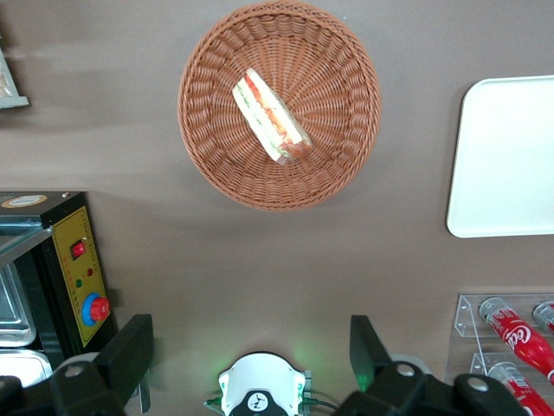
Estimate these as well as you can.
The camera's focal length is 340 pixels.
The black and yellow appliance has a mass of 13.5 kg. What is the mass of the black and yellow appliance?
The black and yellow appliance has a mass of 13.5 kg.
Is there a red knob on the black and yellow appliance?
Yes, the appliance has a red knob on its yellow panel.
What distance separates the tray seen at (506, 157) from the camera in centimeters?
approximately 55.4 cm
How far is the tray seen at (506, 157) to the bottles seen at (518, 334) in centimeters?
approximately 30.2 cm
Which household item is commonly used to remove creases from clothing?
A clothes iron
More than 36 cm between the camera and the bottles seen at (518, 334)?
yes
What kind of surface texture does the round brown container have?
Woven wicker texture
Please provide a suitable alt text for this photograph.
A robot's overhead view of a wrapped sandwich in a round basket, with a white tray, red bottles and a small appliance nearby.
